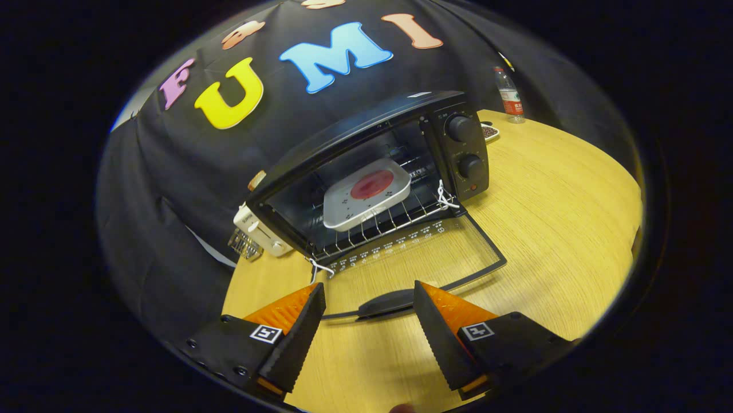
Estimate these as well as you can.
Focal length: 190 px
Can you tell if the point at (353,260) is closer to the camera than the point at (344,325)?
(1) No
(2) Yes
1
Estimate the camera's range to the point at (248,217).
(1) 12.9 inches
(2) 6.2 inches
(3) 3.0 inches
1
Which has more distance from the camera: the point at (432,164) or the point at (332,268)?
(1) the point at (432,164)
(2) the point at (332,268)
2
